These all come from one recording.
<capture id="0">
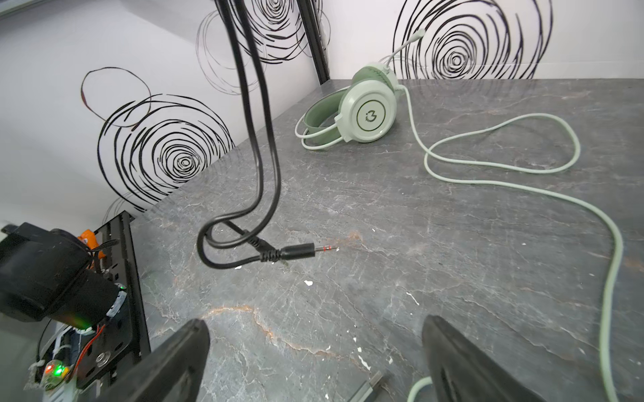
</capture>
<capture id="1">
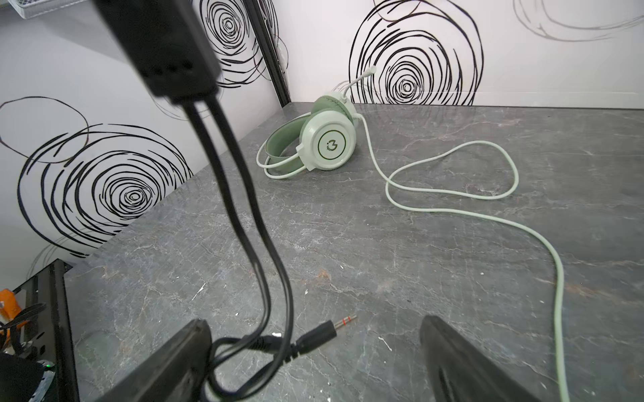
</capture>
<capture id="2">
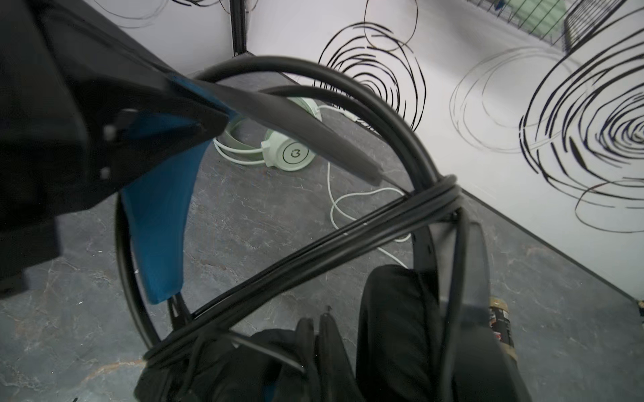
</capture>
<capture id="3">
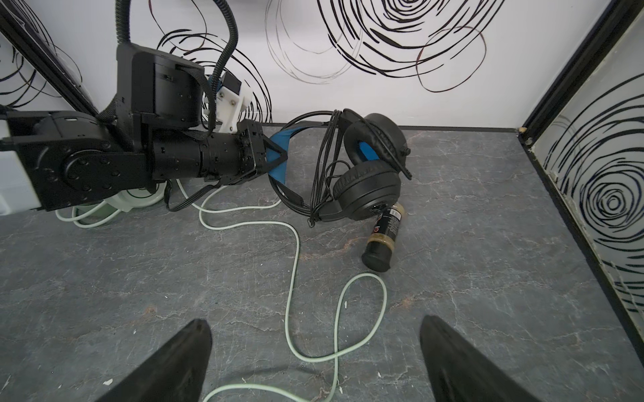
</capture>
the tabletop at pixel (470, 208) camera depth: 39 cm
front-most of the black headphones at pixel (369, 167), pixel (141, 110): pixel (141, 110)
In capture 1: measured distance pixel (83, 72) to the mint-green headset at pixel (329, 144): 52 cm
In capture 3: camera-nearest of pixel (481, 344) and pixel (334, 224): pixel (481, 344)
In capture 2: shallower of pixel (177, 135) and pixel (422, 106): pixel (177, 135)
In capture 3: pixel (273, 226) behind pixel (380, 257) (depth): 9 cm
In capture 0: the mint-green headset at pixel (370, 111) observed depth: 39 cm
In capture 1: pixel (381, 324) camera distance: 23 cm
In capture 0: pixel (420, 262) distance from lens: 25 cm
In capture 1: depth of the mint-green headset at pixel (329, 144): 40 cm
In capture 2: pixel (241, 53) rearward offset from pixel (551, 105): 31 cm
